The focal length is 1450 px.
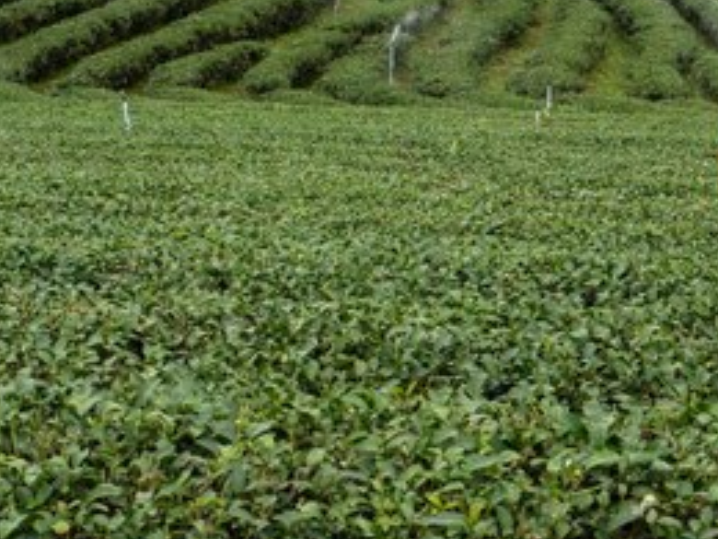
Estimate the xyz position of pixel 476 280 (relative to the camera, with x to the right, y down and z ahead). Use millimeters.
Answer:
(805, 74, 9925)

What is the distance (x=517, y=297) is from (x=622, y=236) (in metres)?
3.57

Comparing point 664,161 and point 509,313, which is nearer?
point 509,313

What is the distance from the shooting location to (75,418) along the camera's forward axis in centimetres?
603

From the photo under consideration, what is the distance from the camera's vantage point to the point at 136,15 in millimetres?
39007

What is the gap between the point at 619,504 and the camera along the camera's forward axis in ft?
16.9

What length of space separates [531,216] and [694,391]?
21.9ft

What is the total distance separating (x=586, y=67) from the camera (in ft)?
122

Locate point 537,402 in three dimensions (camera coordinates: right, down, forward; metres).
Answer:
(0.80, 0.60, 6.56)

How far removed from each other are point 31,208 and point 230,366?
7.27m

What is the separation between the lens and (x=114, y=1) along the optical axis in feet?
131

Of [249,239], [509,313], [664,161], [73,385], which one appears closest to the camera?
[73,385]

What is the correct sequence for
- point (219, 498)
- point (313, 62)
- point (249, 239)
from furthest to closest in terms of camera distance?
point (313, 62) → point (249, 239) → point (219, 498)

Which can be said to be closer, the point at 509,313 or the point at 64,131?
the point at 509,313

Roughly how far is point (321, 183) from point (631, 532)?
37.9 ft

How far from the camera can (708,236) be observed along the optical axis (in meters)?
13.1

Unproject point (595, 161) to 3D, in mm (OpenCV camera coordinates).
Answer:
(3287, -1498, 20032)

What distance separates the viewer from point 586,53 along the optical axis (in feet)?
124

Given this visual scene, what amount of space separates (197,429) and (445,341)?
7.66 feet

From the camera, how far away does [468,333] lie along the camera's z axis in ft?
26.1

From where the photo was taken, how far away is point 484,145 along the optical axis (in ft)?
73.9

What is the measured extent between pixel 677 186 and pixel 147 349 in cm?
1097
